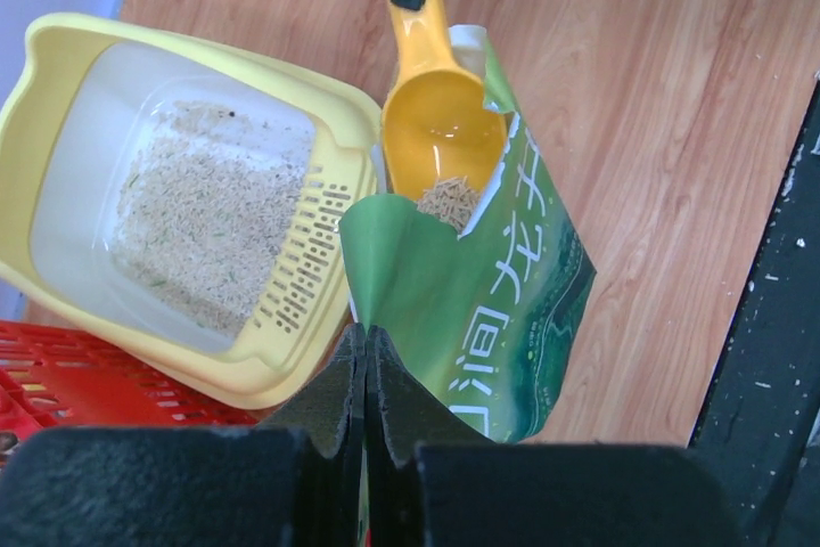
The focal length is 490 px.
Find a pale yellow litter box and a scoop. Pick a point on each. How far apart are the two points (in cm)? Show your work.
Pale yellow litter box: pixel (108, 68), depth ≈ 49.7 cm
Scoop: pixel (444, 136), depth ≈ 22.8 cm
Difference in the image plane ≈ 33.6 cm
Depth difference = 49.7 - 22.8 = 26.9 cm
Total distance = √(difference in the image plane² + depth difference²) = √(33.6² + 26.9²) = 43.0 cm
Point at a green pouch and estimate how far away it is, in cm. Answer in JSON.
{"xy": [474, 296], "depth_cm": 21.6}
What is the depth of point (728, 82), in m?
0.38
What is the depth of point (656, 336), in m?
0.38
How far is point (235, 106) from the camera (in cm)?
52.5
